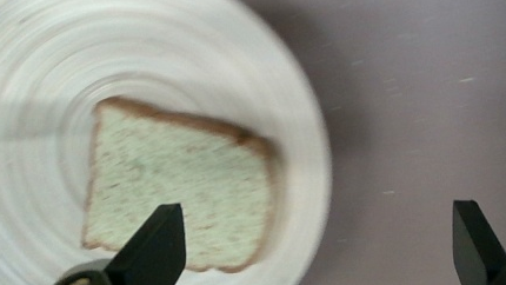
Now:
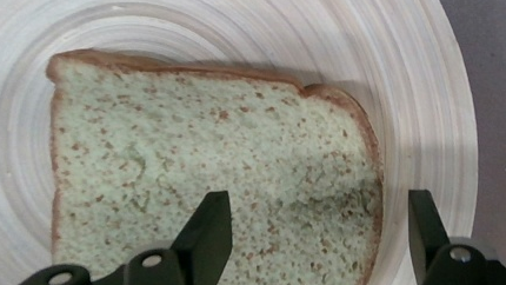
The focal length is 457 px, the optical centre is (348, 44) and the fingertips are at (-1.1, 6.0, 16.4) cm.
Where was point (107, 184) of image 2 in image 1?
[121, 177]
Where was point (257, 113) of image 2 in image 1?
[210, 150]
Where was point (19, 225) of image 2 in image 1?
[66, 192]
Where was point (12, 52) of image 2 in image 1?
[73, 92]
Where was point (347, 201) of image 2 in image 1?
[255, 205]
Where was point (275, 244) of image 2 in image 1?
[211, 224]
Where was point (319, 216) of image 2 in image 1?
[238, 211]
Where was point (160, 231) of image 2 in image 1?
[147, 208]
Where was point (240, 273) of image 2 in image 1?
[190, 238]
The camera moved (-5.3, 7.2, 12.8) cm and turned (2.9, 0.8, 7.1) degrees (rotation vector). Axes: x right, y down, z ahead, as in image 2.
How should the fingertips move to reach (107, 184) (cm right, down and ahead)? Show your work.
In image 1: (121, 177)
Lens distortion: small
With the camera's turn undone = (121, 177) rotated by (-2.9, -0.8, -7.1) degrees = (129, 232)
Shift in y = 232 - 184 = 48 px
Pixels from centre = 232 - 44 = 188 px
Depth = (focal length * move down - pixels from centre * move ahead) / shift = (457 * 7.2 - 188 * 12.8) / 48 = (3290.4 - 2406.4) / 48 = 884 / 48 = 18.4 cm
Right of the camera ≈ -9.9 cm
Down from the camera ≈ 5.7 cm
From the fingertips = (right, down, depth) - fingertips = (-9.9, 5.7, 18.4) - (-1.1, 6.0, 16.4) = (-8.8, -0.3, 2.0) cm
Would closing now pinch that exact spot? no
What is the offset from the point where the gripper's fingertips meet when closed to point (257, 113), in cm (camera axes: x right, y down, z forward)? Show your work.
In image 1: (210, 150)
Lens distortion: small
With the camera's turn undone = (210, 150) rotated by (-2.9, -0.8, -7.1) degrees = (217, 192)
Shift in y = 192 - 113 = 79 px
Pixels from centre = 192 - 44 = 148 px
Depth = (focal length * move down - pixels from centre * move ahead) / shift = (457 * 7.2 - 148 * 12.8) / 79 = (3290.4 - 1894.4) / 79 = 1396 / 79 = 17.7 cm
Right of the camera = (x - centre x) * depth / focal length = (257 - 348) * 17.7 / 457 = -3.5 cm
Down from the camera = (y - centre y) * depth / focal length = (113 - 44) * 17.7 / 457 = 2.7 cm
From the fingertips = (right, down, depth) - fingertips = (-3.5, 2.7, 17.7) - (-1.1, 6.0, 16.4) = (-2.4, -3.3, 1.3) cm
Would closing now pinch that exact spot? no
